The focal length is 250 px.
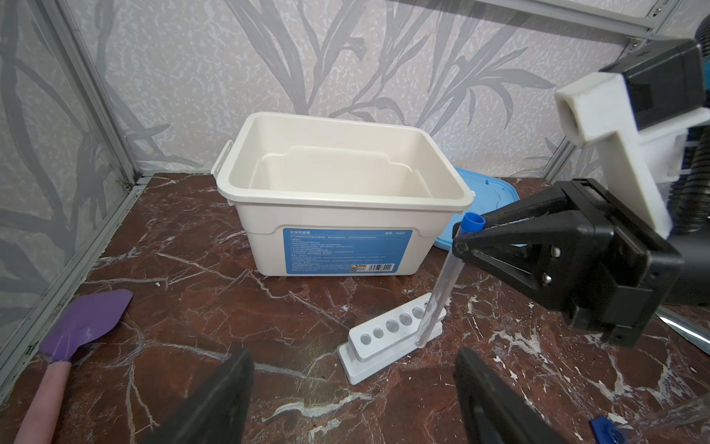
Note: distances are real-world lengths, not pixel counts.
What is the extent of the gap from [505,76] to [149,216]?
851mm

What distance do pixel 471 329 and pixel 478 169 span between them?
557mm

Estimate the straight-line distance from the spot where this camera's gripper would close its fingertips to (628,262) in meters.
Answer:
0.161

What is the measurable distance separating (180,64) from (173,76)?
28 mm

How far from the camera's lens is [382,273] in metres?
0.422

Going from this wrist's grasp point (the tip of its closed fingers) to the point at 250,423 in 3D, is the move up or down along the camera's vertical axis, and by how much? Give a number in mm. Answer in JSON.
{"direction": "down", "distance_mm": 155}

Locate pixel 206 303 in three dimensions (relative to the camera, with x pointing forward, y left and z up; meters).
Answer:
(0.359, 0.214, -0.111)

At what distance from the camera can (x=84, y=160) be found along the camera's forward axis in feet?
1.532

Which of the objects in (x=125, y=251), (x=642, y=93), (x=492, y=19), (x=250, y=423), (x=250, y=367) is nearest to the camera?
(x=250, y=367)

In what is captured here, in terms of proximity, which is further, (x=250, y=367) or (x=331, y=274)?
(x=331, y=274)

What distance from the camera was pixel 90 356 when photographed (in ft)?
0.964

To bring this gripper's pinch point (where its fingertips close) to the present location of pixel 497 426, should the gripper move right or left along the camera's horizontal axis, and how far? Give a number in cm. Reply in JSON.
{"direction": "right", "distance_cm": 4.0}

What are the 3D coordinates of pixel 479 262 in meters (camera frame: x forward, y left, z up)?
(0.195, -0.098, -0.030)

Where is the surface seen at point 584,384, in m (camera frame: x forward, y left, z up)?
(0.353, -0.328, -0.217)

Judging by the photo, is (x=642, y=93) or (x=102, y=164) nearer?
(x=642, y=93)

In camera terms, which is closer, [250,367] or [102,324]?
[250,367]

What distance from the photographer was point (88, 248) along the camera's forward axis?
450 millimetres

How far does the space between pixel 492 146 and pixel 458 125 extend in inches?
5.93

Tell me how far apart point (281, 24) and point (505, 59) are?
0.524m

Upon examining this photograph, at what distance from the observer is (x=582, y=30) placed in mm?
598

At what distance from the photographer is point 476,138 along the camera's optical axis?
0.726 m

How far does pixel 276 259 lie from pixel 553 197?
0.325 m

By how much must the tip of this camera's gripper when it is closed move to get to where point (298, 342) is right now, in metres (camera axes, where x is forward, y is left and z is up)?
(0.246, 0.074, -0.103)

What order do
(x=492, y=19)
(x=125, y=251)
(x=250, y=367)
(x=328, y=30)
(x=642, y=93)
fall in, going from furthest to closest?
1. (x=492, y=19)
2. (x=328, y=30)
3. (x=125, y=251)
4. (x=642, y=93)
5. (x=250, y=367)

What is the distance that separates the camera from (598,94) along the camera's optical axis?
12.5 cm

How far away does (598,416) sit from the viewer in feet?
1.066

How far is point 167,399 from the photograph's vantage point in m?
0.275
